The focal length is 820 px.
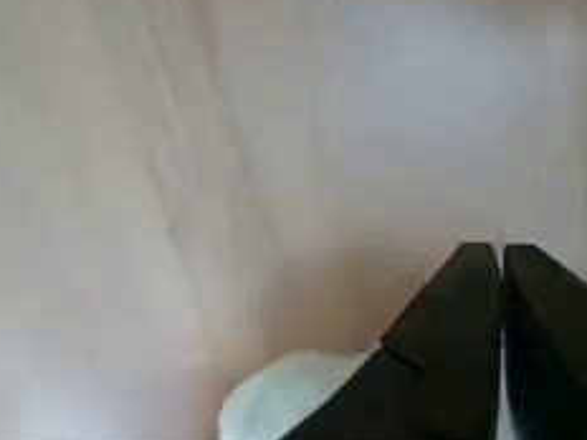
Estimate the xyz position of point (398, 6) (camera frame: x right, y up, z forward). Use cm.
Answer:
(1.9, 3.8, 14.4)

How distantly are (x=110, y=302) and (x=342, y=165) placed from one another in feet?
0.222

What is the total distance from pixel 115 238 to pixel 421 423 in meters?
0.135

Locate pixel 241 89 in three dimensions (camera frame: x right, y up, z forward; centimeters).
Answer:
(-1.0, 2.5, 16.1)

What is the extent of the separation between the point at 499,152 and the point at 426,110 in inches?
0.67

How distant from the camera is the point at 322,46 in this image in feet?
0.498

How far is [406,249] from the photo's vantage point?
17.3cm

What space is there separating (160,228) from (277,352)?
0.132 feet

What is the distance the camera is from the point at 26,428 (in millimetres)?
229

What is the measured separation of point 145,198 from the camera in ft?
0.590

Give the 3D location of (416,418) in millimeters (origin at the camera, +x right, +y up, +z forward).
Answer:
(9, -15, 63)

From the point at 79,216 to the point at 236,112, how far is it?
45 mm

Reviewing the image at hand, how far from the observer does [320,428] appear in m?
0.063

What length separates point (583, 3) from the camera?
136mm

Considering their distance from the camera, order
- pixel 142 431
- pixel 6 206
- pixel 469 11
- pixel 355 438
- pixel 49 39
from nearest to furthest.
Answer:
pixel 355 438 < pixel 469 11 < pixel 49 39 < pixel 6 206 < pixel 142 431

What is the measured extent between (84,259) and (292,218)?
4.9 centimetres

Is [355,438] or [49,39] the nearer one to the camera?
[355,438]

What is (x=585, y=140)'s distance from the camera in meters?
0.150

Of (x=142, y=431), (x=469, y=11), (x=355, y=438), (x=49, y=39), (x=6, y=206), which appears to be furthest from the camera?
(x=142, y=431)

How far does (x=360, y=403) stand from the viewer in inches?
2.59

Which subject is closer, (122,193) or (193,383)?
(122,193)

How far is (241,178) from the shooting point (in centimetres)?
17.2

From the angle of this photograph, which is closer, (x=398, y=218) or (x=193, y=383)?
(x=398, y=218)
